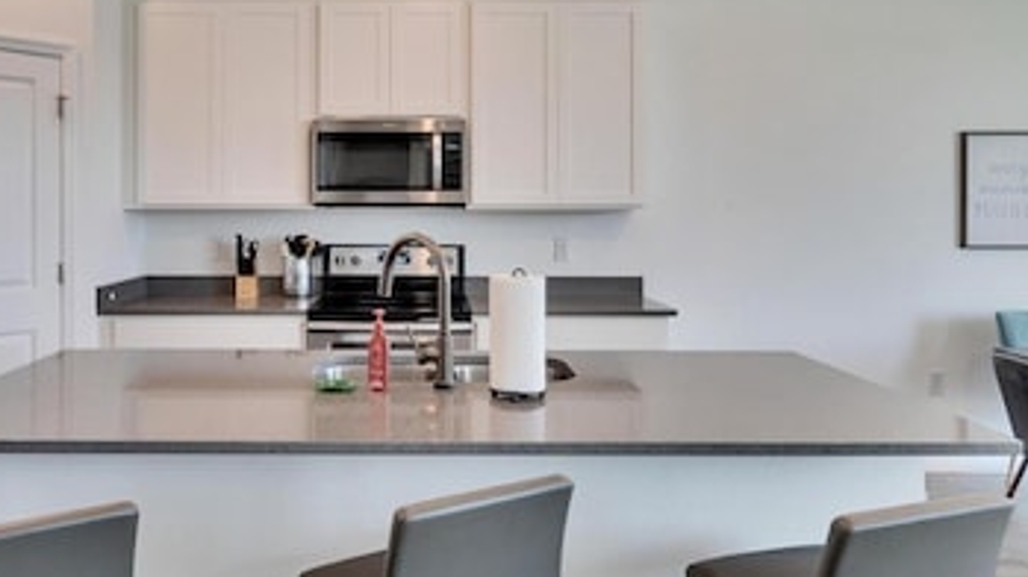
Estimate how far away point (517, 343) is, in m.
2.02
